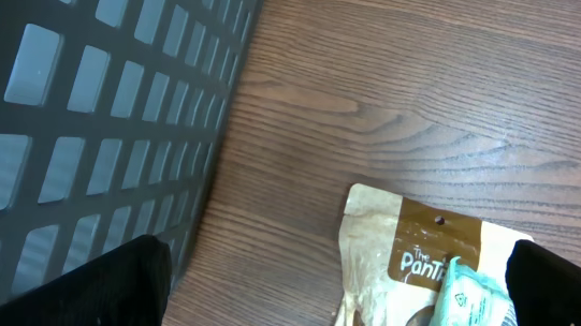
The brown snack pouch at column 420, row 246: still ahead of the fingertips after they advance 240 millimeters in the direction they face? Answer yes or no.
no
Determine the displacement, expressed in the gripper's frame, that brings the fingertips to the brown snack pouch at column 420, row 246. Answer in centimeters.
right 6.9 centimeters, then down 12.7 centimeters, then forward 13.6 centimeters
